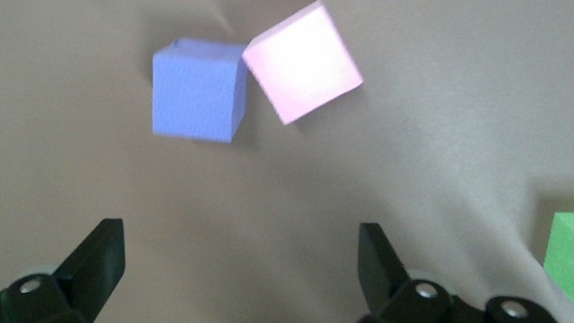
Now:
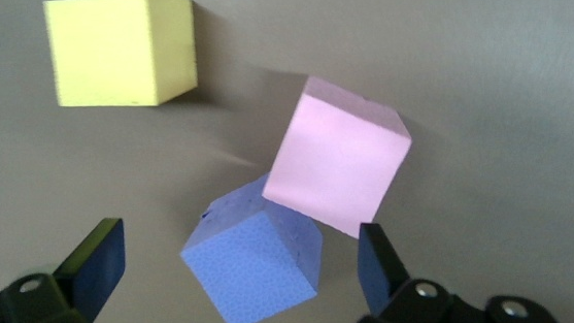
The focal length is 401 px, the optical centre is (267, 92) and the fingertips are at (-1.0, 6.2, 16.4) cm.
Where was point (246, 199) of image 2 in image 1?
[219, 51]
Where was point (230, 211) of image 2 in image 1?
[204, 50]
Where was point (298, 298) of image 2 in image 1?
[216, 137]
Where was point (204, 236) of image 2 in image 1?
[178, 55]
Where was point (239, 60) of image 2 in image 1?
out of view
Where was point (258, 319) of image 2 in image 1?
[177, 133]
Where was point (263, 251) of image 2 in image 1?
[216, 90]
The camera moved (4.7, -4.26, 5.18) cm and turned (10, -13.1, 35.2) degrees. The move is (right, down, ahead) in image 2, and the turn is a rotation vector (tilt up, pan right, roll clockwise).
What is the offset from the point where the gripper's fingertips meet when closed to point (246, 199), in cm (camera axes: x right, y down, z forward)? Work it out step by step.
Same point in image 1: (219, 51)
Lens distortion: small
Without the rotation = (219, 51) rotated by (-10, 13.1, -35.2) degrees = (312, 125)
Shift in y = 125 - 199 = -74 px
Pixels from centre = 125 - 92 = 33 px
Depth = (focal length * move down - pixels from centre * move ahead) / shift = (401 * (-4.26) - 33 * 5.18) / (-74) = (-1708.26 - 170.94) / (-74) = -1879.2 / (-74) = 25.4 cm
Right of the camera = (x - centre x) * depth / focal length = (246 - 267) * 25.4 / 401 = -1.3 cm
Down from the camera = (y - centre y) * depth / focal length = (199 - 92) * 25.4 / 401 = 6.8 cm
From the fingertips = (right, down, depth) - fingertips = (-1.3, 6.8, 25.4) - (-1.0, 6.2, 16.4) = (-0.3, 0.6, 9.0) cm
Between the fingers? no
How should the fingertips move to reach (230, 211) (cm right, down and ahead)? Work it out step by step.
Same point in image 1: (204, 50)
Lens distortion: small
Without the rotation = (204, 50) rotated by (-10, 13.1, -35.2) degrees = (299, 133)
Shift in y = 133 - 211 = -78 px
Pixels from centre = 133 - 92 = 41 px
Depth = (focal length * move down - pixels from centre * move ahead) / shift = (401 * (-4.26) - 41 * 5.18) / (-78) = (-1708.26 - 212.38) / (-78) = -1920.64 / (-78) = 24.6 cm
Right of the camera = (x - centre x) * depth / focal length = (230 - 267) * 24.6 / 401 = -2.3 cm
Down from the camera = (y - centre y) * depth / focal length = (211 - 92) * 24.6 / 401 = 7.3 cm
From the fingertips = (right, down, depth) - fingertips = (-2.3, 7.3, 24.6) - (-1.0, 6.2, 16.4) = (-1.3, 1.1, 8.2) cm
Between the fingers? no
